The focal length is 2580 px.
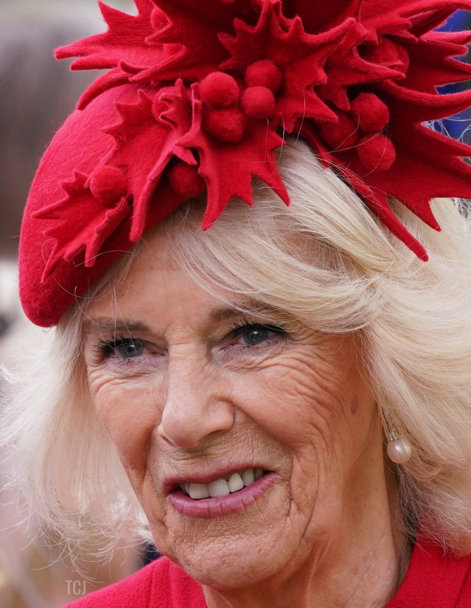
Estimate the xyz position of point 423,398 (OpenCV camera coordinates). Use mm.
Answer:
(349, 174, 4768)

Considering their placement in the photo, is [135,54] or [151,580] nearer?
[135,54]

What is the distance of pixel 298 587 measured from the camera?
189 inches

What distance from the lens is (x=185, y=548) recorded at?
4.58m

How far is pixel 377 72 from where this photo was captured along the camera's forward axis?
14.1 feet

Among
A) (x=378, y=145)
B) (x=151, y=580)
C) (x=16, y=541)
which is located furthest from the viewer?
(x=16, y=541)

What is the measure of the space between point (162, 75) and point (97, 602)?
63.4 inches

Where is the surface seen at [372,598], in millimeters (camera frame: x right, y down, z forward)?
(264, 566, 4948)

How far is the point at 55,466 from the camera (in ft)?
18.1

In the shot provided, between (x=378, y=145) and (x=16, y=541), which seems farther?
(x=16, y=541)

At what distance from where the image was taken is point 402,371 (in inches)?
184

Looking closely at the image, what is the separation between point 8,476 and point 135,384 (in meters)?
1.77

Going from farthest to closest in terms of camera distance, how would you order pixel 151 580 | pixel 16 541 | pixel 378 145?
pixel 16 541, pixel 151 580, pixel 378 145

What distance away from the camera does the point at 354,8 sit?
426cm

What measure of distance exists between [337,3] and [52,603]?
142 inches

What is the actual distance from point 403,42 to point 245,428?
0.72m

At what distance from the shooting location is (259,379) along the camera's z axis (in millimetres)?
4457

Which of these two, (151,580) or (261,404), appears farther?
(151,580)

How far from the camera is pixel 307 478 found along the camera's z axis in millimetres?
4545

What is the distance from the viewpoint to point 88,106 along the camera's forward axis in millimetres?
4685

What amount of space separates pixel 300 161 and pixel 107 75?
1.23ft

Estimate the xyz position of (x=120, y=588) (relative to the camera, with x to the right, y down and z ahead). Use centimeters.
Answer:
(-25, 61, 557)

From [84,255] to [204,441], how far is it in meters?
0.39
